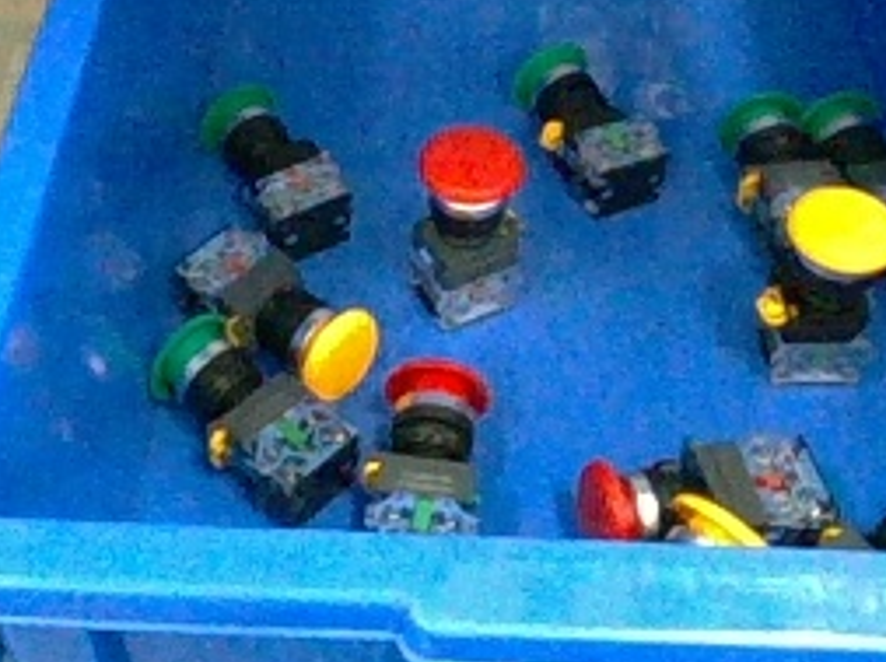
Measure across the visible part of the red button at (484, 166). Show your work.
Physical size ≈ 3.9 cm
Edges: (421, 166), (527, 166)
Size in the image = 527 - 421 = 106 px
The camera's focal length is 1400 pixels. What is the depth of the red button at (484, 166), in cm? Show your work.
Depth = focal length * physical size / size in the image = 1400 * 3.9 / 106 = 51.5 cm
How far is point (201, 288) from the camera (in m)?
0.537
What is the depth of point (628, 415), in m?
0.517
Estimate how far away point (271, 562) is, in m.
0.287
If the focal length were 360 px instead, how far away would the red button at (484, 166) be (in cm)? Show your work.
Depth = focal length * physical size / size in the image = 360 * 3.9 / 106 = 13.2 cm
